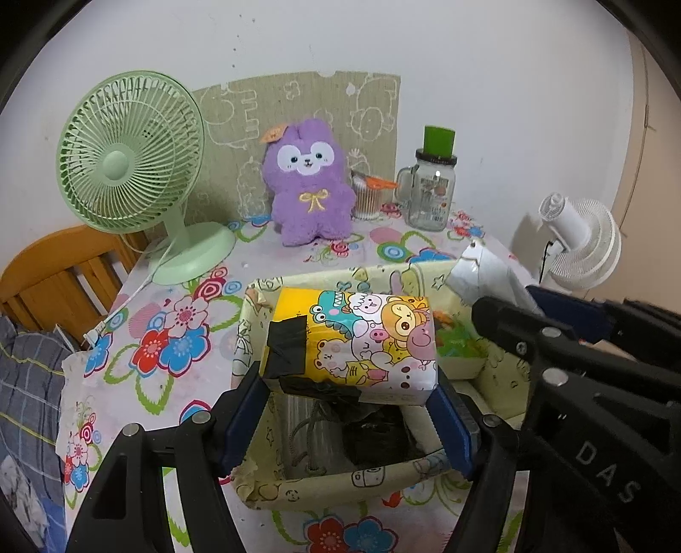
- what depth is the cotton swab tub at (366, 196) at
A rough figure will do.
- ~44 cm
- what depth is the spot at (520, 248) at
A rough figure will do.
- ~72 cm
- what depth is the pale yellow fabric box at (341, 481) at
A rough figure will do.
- ~10 cm
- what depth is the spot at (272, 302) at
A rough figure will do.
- ~20 cm
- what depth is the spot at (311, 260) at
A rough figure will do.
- ~38 cm
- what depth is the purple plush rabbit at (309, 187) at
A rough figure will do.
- ~37 cm
